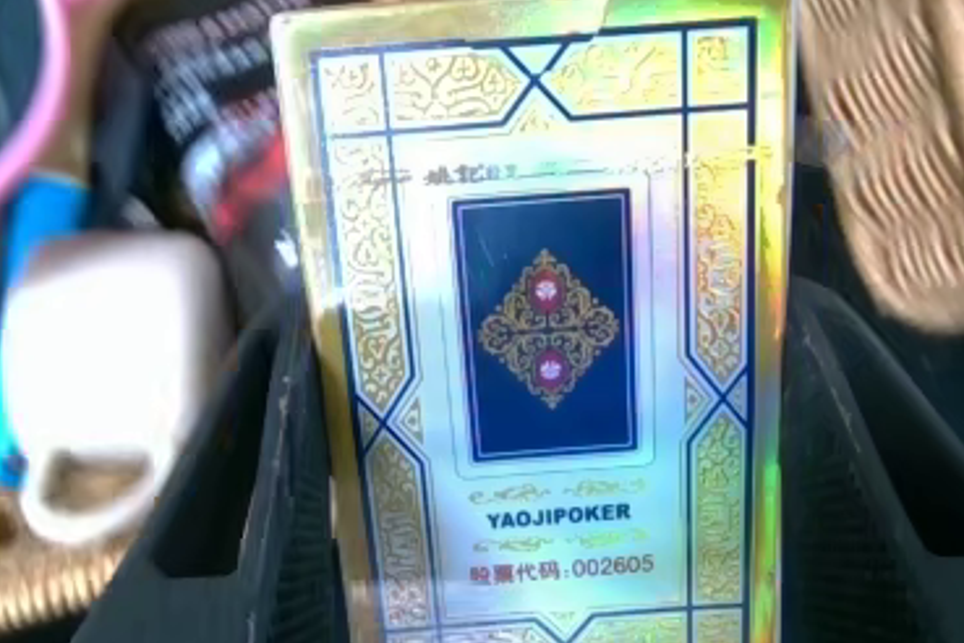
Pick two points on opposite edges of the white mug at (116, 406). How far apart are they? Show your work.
Actual span ≈ 6.4 cm
Edges: (116, 233), (116, 531)
Span in the image = 531 − 233 = 298 px
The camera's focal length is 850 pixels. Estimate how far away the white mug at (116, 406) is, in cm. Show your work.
Distance = focal length × actual span ÷ span in the image = 850 × 6.4 ÷ 298 = 18.3 cm
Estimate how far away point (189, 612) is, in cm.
7.2
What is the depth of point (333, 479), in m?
0.105
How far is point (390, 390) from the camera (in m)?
0.102
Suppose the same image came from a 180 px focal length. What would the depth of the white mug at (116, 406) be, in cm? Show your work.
Distance = focal length × actual span ÷ span in the image = 180 × 6.4 ÷ 298 = 3.9 cm
